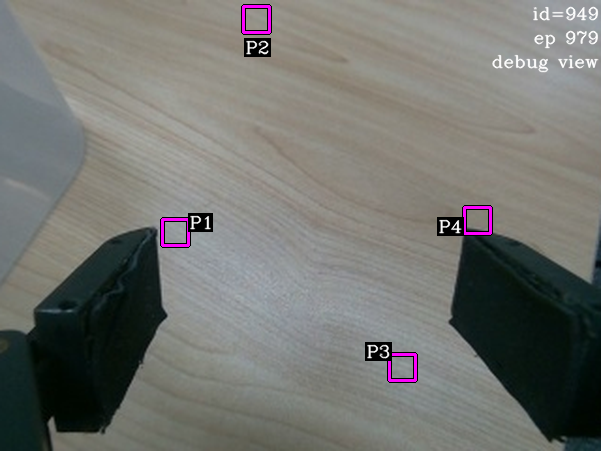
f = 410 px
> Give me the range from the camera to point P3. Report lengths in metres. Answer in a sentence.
The z-distance from the camera to point P3 is 0.162 m.
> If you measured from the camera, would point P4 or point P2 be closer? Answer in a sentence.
Out of point P4 and point P2, closest to the camera is point P4.
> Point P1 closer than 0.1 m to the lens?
No.
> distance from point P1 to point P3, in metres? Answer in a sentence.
The distance of point P1 from point P3 is about 0.107 m.
